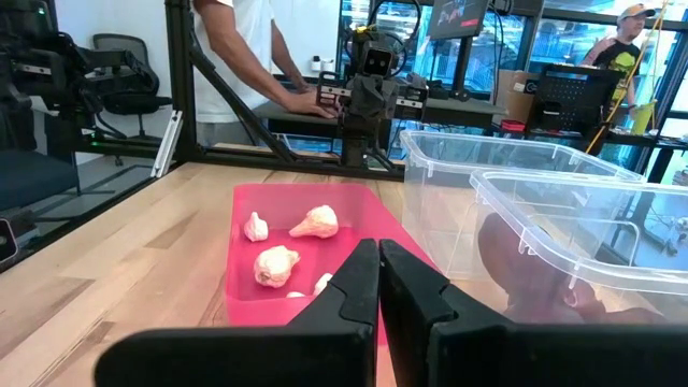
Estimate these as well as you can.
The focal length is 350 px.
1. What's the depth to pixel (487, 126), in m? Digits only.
1.066
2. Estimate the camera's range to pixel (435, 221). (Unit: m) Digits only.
0.401
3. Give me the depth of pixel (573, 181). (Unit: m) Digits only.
0.346
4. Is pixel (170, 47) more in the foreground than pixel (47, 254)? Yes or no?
no
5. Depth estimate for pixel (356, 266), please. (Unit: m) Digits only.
0.084
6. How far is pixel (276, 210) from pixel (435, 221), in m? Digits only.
0.224
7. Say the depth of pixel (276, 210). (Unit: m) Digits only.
0.496
